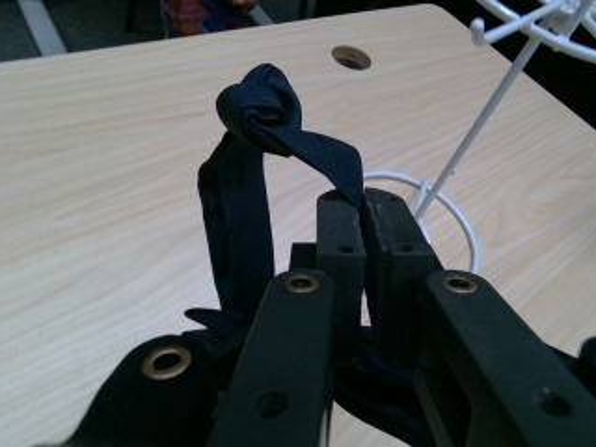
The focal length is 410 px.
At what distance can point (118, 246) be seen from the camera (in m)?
0.29

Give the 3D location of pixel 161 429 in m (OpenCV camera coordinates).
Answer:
(-0.017, 0.026, 0.051)

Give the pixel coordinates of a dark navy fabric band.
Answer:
(256, 159)

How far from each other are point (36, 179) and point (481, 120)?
1.001 ft

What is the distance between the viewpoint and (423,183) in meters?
0.37

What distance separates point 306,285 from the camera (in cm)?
7.7

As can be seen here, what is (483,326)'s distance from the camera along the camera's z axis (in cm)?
6.2

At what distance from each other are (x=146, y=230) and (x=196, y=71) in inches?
7.54

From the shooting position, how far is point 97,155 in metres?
0.33

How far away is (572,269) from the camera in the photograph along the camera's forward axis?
353 millimetres

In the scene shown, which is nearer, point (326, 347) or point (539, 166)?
point (326, 347)

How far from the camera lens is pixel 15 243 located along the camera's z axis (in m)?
0.28

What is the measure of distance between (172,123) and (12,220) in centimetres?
14.1

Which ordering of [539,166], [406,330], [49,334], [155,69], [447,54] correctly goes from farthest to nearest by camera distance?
[447,54]
[539,166]
[155,69]
[49,334]
[406,330]

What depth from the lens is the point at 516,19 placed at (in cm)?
14.0

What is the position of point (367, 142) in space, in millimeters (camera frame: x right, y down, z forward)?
(70, -80, 398)

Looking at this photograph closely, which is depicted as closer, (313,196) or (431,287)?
(431,287)

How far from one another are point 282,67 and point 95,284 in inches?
11.54
